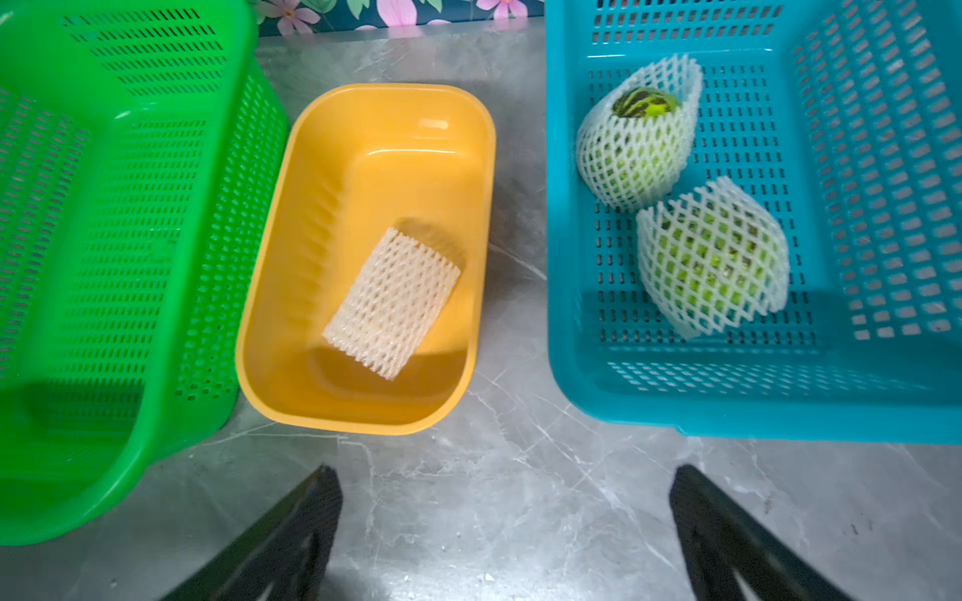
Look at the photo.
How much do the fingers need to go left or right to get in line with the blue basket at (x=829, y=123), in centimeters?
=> Estimate: 26.9 cm to the right.
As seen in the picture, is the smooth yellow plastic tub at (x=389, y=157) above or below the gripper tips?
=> In the picture, the smooth yellow plastic tub at (x=389, y=157) is above the gripper tips.
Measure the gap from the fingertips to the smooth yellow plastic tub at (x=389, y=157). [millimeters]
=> Roughly 305 mm.
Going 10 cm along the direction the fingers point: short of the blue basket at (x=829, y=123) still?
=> yes
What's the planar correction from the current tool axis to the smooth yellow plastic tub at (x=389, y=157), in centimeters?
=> It's 10.6 cm to the left and 5.2 cm up.
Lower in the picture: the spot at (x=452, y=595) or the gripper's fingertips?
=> In the picture, the spot at (x=452, y=595) appears lower than the gripper's fingertips.
